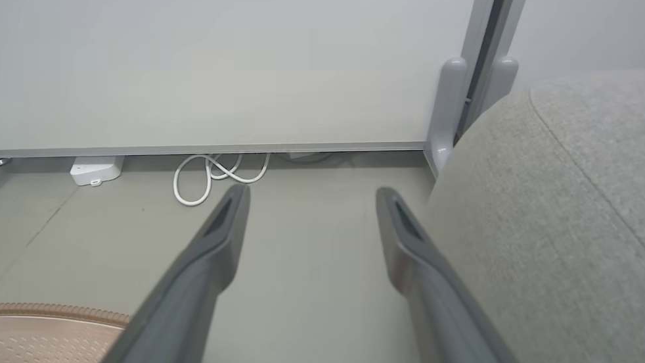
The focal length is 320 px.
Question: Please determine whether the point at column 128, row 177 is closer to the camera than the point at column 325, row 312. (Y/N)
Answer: N

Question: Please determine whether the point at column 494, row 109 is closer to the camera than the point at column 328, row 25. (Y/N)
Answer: Y

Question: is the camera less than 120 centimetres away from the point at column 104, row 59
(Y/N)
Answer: Y

